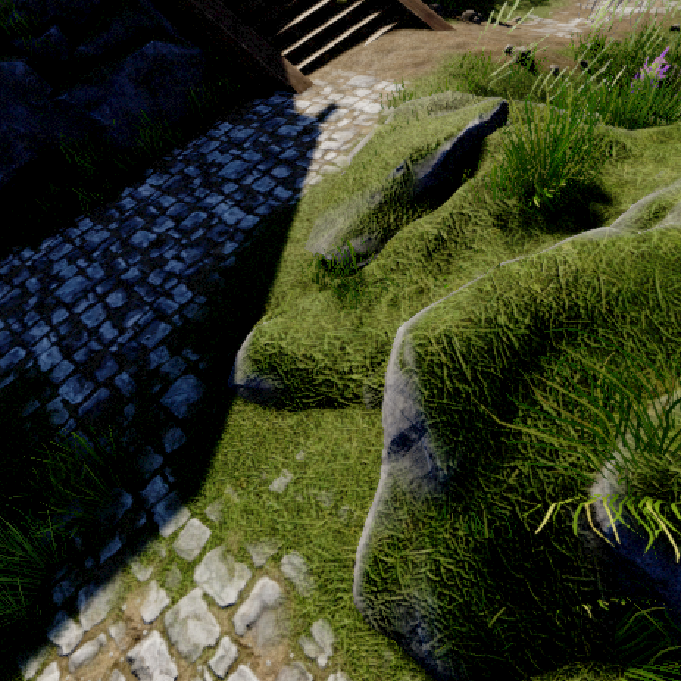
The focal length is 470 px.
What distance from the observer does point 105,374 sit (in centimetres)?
482

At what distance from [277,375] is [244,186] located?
360cm

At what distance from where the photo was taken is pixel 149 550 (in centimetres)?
339

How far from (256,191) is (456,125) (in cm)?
267

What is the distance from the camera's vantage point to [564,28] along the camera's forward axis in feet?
37.1

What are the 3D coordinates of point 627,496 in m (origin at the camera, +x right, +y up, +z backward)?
(1.29, -0.71, -2.12)

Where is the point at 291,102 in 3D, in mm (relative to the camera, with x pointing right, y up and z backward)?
(-812, 3882, -7942)

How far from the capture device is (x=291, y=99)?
8017 mm

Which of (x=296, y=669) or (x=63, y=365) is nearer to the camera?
(x=296, y=669)

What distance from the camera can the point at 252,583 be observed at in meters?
3.01

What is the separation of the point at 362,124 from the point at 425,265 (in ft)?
11.3

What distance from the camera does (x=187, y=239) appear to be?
605cm

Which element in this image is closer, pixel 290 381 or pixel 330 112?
pixel 290 381

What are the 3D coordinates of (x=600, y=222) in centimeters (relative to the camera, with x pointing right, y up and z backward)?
(219, 98, -411)

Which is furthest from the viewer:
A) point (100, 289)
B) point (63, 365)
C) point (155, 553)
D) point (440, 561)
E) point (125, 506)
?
point (100, 289)

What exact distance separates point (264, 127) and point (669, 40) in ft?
28.8

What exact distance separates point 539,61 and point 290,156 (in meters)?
4.38

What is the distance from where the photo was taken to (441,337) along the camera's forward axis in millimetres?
2749

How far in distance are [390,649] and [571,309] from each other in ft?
7.11

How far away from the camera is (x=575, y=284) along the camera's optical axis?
2791mm

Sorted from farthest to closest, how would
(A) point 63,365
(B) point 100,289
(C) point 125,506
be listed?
1. (B) point 100,289
2. (A) point 63,365
3. (C) point 125,506

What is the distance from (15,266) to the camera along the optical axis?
6655 mm

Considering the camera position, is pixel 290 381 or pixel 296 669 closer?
pixel 296 669
